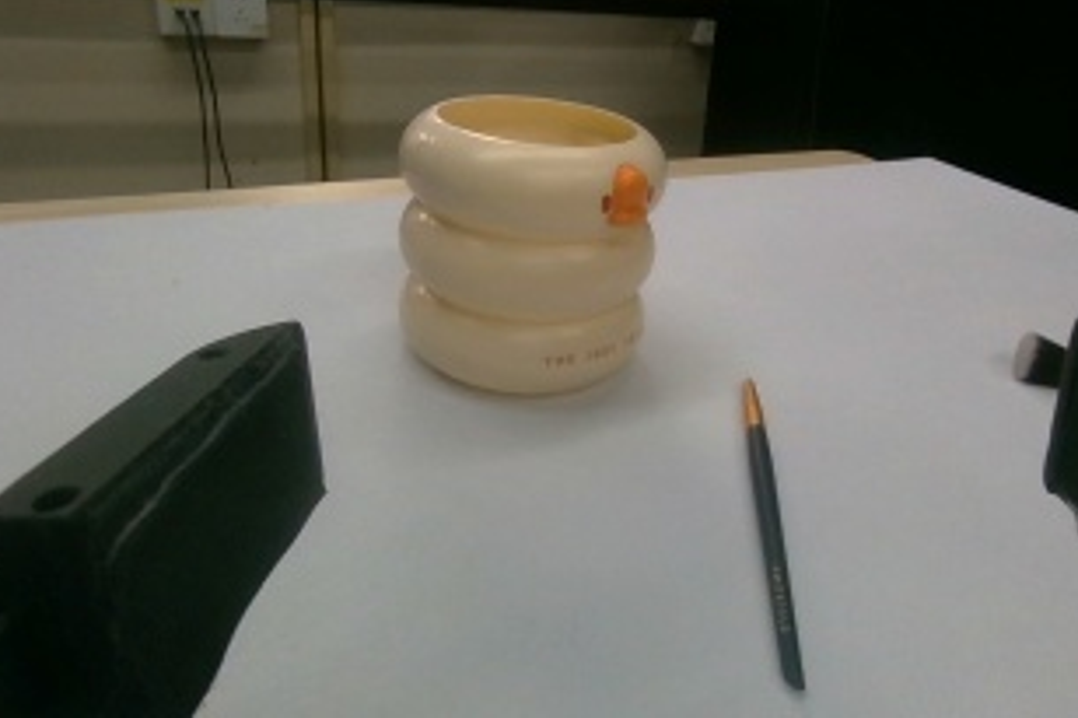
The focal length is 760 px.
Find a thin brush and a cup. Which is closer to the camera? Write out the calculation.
Thin brush: pixel (771, 527), depth ≈ 24.2 cm
Cup: pixel (530, 243), depth ≈ 26.9 cm
Compare the depths: 24.2 < 26.9
Closer: thin brush
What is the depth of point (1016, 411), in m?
0.332
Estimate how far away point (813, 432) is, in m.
0.299
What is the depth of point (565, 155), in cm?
25.9
